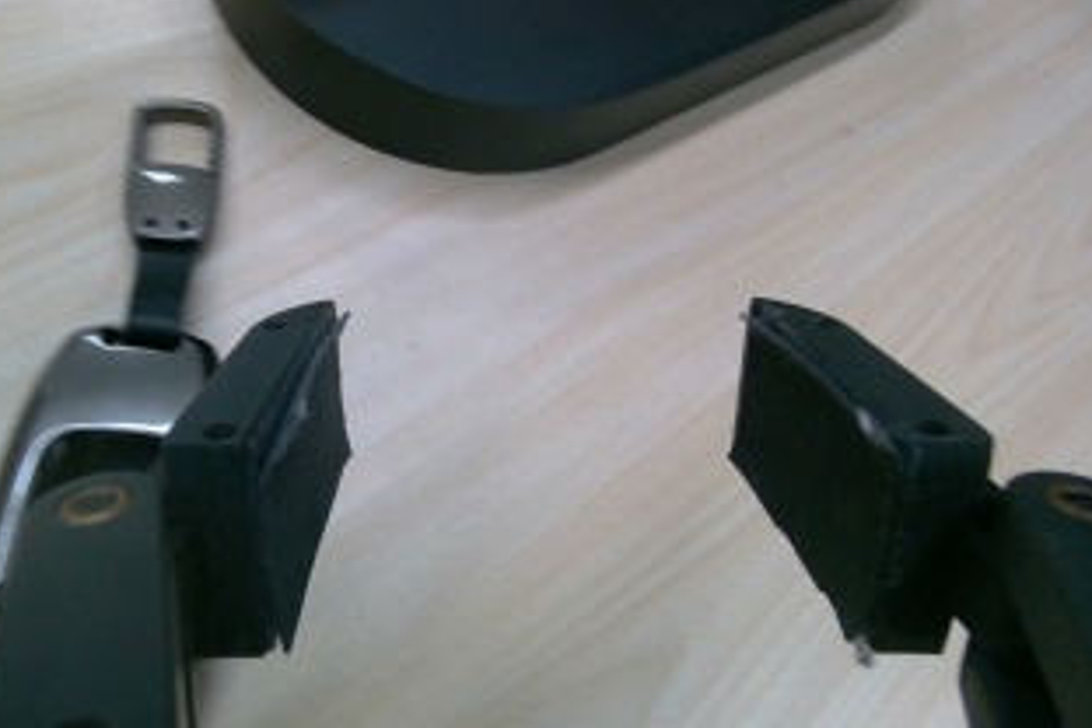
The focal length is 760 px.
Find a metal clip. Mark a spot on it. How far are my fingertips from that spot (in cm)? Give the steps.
Where the fingertips would meet: pixel (534, 358), depth ≈ 11.4 cm
Metal clip: pixel (173, 194), depth ≈ 17.3 cm
Forward = object depth - fingertip depth = 17.3 - 11.4 = 5.9 cm
Right of the fingertips ≈ -7.7 cm
Down from the fingertips ≈ -3.3 cm
Total distance = √(forward² + right² + down²) = √(5.9² + (-7.7)² + (-3.3)²) = 10.2 cm
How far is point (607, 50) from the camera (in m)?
0.24
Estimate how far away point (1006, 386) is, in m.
0.23
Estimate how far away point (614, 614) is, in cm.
16.9
